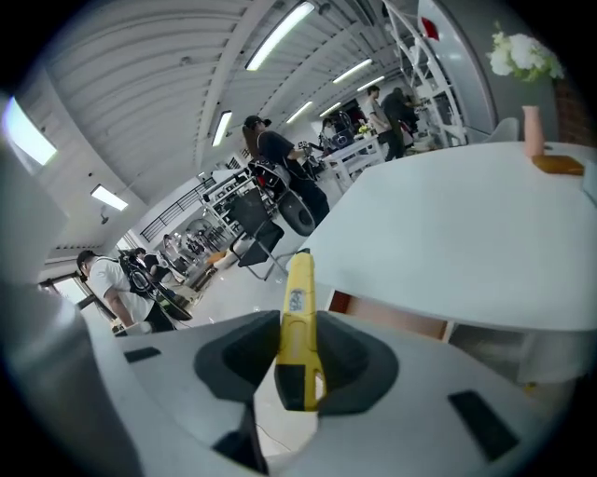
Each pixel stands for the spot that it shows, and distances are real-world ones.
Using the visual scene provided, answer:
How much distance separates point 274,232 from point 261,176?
628mm

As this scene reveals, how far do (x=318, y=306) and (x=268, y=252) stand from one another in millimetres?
647

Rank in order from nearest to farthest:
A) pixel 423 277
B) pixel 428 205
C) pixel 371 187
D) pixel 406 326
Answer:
pixel 423 277 → pixel 428 205 → pixel 406 326 → pixel 371 187

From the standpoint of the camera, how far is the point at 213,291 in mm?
2520

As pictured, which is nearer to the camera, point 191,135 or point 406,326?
point 406,326

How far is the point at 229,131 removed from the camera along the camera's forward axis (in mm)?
2746

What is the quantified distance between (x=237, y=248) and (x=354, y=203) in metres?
3.091

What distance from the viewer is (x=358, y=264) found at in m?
0.221

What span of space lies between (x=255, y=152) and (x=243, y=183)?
3343 mm

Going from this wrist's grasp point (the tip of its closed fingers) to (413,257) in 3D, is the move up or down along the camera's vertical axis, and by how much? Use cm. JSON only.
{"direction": "up", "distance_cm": 3.0}

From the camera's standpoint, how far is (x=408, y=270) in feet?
0.524

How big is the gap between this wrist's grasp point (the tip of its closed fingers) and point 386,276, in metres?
0.143

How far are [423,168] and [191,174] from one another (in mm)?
5390

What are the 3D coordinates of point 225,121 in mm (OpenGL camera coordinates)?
(-1458, 2329, -2054)

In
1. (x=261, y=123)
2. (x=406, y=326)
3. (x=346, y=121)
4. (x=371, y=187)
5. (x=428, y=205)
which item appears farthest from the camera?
(x=346, y=121)

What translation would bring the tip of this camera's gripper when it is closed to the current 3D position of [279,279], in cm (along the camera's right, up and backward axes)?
(-24.1, -39.9, -150.4)

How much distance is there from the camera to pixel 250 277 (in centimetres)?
207.2

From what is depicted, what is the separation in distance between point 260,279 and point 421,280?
1.769 metres

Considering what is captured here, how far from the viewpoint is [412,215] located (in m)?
0.222

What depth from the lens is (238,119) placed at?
9.077 ft

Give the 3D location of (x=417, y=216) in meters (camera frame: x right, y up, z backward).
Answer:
(0.213, 0.045, -0.213)

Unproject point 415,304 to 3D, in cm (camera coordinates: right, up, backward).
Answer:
(13.0, -7.1, -12.5)

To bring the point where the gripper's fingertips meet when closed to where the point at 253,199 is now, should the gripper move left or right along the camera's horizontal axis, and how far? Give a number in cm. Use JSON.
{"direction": "left", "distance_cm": 50.4}

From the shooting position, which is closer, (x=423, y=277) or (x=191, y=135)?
(x=423, y=277)

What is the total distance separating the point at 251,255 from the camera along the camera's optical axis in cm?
145.5

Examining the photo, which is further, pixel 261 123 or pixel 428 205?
pixel 261 123

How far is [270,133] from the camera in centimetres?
101.7
